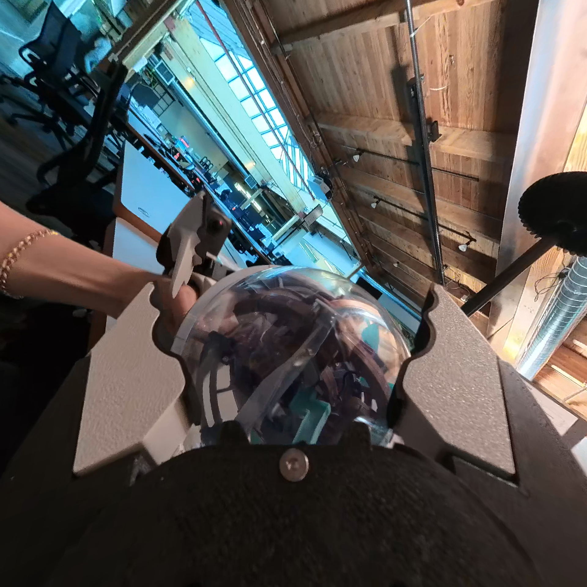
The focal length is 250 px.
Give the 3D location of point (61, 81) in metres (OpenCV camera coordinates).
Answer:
(-2.184, -1.997, 2.320)

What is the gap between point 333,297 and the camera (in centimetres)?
15.5

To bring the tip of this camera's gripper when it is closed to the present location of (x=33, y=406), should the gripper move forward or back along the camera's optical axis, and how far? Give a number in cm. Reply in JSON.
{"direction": "forward", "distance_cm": 10.0}

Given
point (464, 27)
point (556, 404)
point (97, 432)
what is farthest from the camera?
point (464, 27)

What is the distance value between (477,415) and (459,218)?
4.509 metres

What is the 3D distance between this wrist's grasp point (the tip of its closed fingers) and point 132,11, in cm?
783.2

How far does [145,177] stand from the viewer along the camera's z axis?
102.7 cm

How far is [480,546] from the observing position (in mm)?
40

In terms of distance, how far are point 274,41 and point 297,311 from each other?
5.905 metres

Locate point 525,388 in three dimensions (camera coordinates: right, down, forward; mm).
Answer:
(66, 27, 70)

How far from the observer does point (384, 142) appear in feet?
13.341

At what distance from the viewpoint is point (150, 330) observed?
0.088 m

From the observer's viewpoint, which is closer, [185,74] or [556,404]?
[556,404]

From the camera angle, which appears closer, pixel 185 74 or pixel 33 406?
pixel 33 406

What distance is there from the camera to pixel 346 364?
0.135m

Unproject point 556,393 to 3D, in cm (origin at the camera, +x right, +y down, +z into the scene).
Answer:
(514.3, 194.3, 480.9)

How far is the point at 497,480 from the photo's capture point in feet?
0.168

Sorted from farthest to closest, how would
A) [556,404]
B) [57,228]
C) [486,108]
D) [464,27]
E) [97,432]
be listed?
[486,108] → [464,27] → [57,228] → [556,404] → [97,432]

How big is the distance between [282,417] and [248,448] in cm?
8.2

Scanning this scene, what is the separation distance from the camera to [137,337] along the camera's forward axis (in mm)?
85

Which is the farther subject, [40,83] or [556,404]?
[40,83]

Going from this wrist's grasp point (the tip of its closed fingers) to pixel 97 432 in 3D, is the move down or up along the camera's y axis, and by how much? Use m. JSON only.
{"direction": "down", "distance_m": 0.047}

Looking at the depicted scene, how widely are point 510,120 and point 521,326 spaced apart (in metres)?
2.930

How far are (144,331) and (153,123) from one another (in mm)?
6518

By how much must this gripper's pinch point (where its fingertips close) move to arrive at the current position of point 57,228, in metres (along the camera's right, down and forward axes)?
(-1.465, -0.387, 1.377)

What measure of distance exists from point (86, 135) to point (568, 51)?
8.618ft

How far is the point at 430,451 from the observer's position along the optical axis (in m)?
0.061
